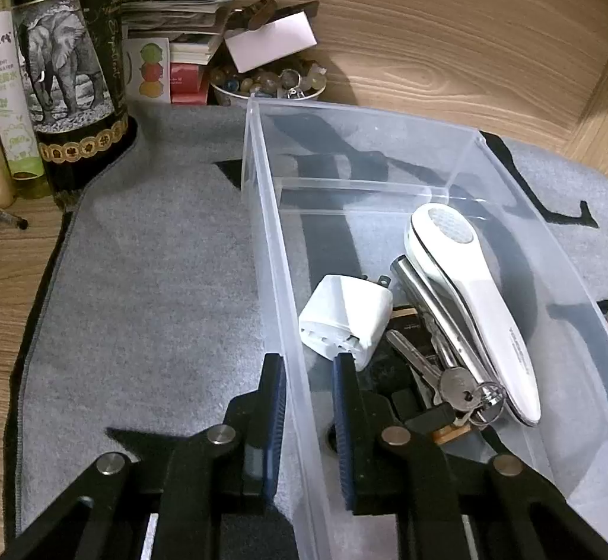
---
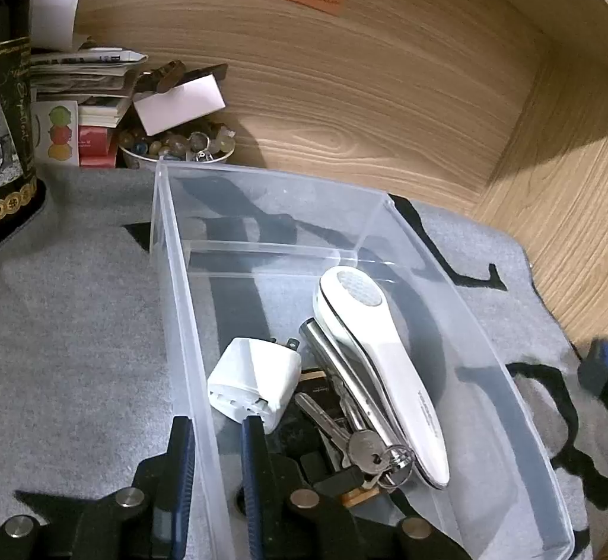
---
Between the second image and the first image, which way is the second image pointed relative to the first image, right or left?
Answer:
Right
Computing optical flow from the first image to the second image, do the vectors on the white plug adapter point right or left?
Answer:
Left
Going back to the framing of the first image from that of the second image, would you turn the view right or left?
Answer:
Left
